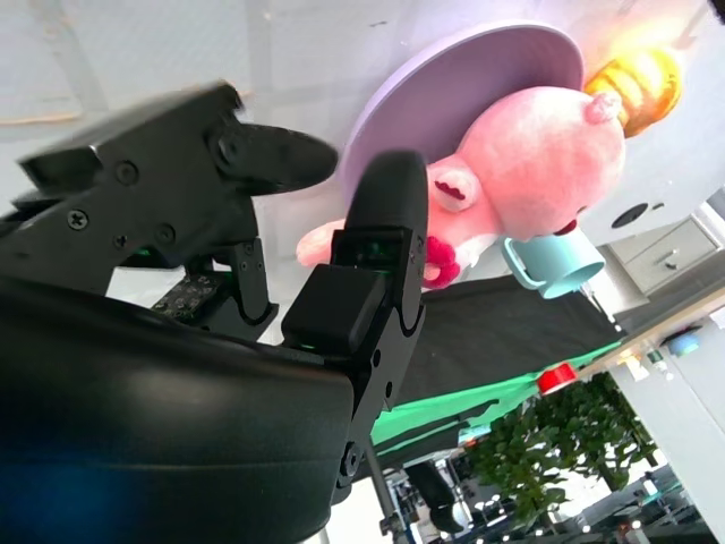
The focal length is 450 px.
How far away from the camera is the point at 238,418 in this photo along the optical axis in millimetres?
65

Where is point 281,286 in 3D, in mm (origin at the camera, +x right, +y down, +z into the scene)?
(-87, 11, 464)

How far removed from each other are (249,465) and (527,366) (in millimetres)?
979

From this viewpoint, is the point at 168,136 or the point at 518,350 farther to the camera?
the point at 518,350

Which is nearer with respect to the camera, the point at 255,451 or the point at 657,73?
the point at 255,451

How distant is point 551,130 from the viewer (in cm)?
28.3

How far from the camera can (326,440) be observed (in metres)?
0.082

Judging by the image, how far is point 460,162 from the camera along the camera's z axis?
31.0 cm

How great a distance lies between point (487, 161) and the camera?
0.300 m

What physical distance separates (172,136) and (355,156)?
0.257 metres

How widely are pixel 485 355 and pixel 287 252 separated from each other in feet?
2.129

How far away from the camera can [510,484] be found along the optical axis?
149.02 inches

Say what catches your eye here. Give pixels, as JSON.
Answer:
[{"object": "doll", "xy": [532, 193]}]

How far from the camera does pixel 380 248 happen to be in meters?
0.131

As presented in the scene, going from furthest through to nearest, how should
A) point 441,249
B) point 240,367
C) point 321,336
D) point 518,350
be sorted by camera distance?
point 518,350, point 441,249, point 321,336, point 240,367

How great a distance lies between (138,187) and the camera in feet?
0.247

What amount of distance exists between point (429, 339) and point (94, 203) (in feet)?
2.897

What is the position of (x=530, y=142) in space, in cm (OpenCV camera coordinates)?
(10.6, -8.6, 28.7)
